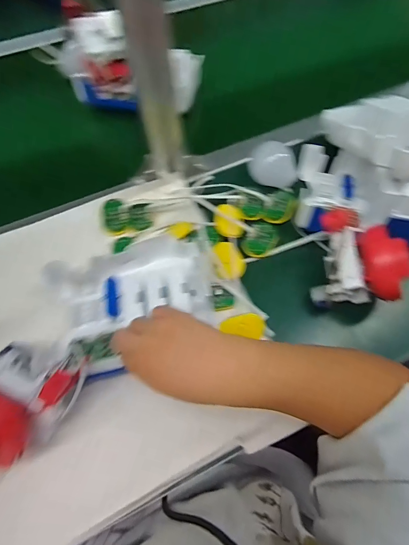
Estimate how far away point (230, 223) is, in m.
0.412
